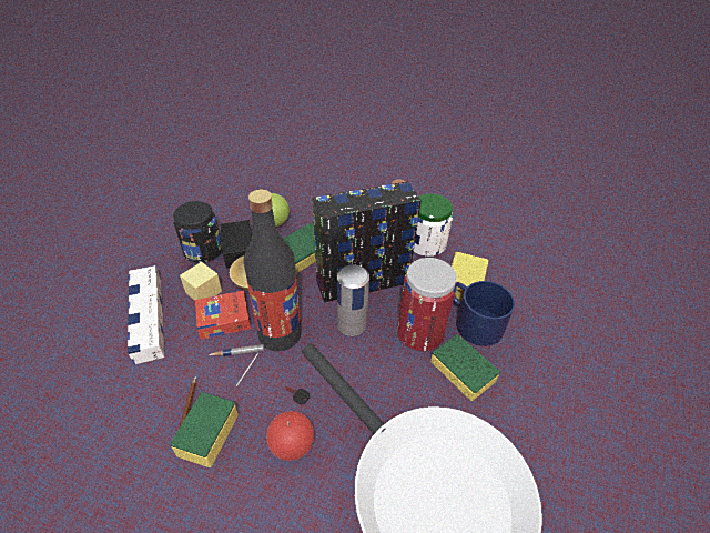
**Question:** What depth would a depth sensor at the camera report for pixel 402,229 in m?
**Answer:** 0.826 m

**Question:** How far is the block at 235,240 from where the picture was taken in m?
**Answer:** 0.955 m

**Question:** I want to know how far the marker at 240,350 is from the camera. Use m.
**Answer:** 0.803 m

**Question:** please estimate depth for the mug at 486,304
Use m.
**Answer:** 0.879 m

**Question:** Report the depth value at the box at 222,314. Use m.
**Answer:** 0.833 m

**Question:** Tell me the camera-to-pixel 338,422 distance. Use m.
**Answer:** 0.727 m

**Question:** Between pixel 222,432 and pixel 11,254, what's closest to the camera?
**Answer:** Pixel 222,432

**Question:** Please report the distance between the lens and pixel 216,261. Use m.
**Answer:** 0.968 m

